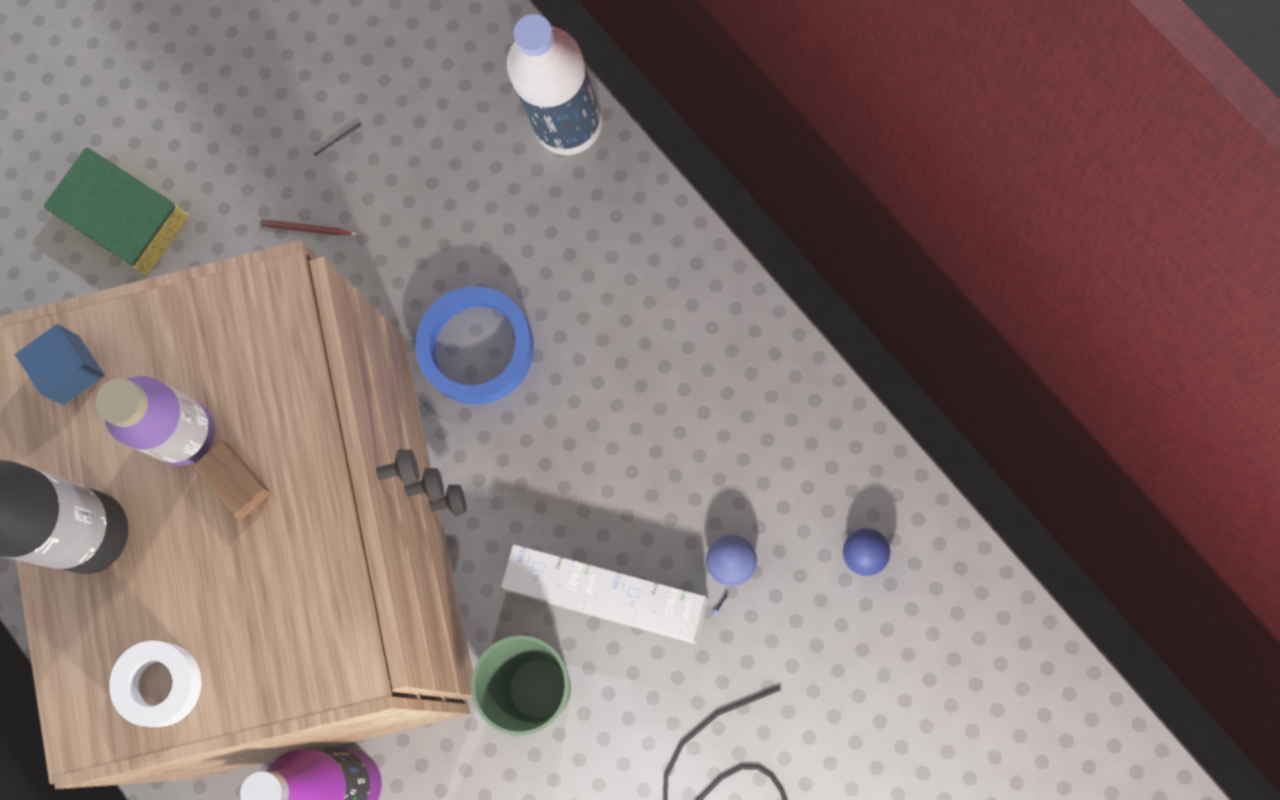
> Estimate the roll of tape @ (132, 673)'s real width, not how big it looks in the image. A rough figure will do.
6 cm
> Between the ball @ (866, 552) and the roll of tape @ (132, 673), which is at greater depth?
the ball
